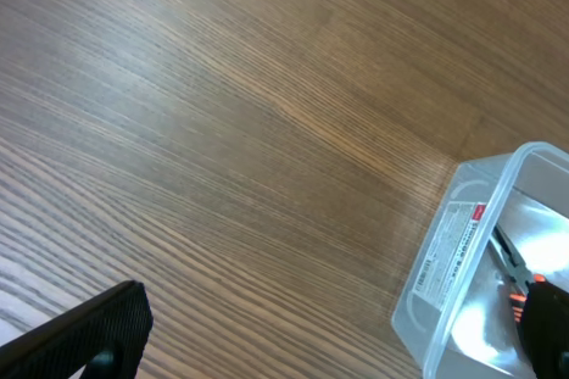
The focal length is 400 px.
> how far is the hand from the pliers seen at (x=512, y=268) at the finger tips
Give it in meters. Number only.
0.314
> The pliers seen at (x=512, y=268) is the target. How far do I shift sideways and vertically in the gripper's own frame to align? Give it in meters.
0.158 right, 0.173 down
